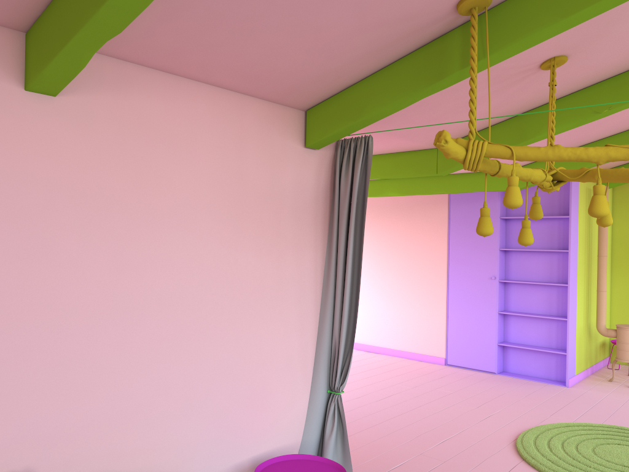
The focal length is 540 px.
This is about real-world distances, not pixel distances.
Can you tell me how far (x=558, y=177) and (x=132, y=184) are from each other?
2975 millimetres

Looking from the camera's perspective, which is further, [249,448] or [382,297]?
[382,297]

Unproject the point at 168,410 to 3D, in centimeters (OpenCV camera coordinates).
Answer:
(-88, 102, 329)

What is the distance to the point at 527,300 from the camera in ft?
26.4

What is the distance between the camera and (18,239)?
2.64 metres

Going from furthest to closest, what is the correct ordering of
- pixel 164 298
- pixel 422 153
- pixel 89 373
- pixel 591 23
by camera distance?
pixel 422 153 → pixel 591 23 → pixel 164 298 → pixel 89 373

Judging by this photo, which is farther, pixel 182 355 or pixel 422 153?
pixel 422 153

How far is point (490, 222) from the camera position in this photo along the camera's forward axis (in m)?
3.25

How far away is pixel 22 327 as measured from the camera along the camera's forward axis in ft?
8.72

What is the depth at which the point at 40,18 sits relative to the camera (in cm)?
253

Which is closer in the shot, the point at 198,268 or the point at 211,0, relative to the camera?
the point at 211,0

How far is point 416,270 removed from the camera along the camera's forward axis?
356 inches

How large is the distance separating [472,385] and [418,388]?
782 mm

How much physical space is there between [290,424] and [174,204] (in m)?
1.90

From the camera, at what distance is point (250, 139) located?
148 inches

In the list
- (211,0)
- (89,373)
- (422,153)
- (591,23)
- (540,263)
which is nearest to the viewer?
(211,0)

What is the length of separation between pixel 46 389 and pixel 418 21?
2855 mm

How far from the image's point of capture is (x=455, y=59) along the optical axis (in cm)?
332

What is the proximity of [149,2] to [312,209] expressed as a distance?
2276 millimetres

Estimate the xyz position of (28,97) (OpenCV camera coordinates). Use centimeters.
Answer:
(-140, -71, 266)

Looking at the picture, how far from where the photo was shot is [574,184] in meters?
7.52

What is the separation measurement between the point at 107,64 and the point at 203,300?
1.49m

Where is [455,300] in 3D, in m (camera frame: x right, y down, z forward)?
(2.21, 0.92, 8.55)
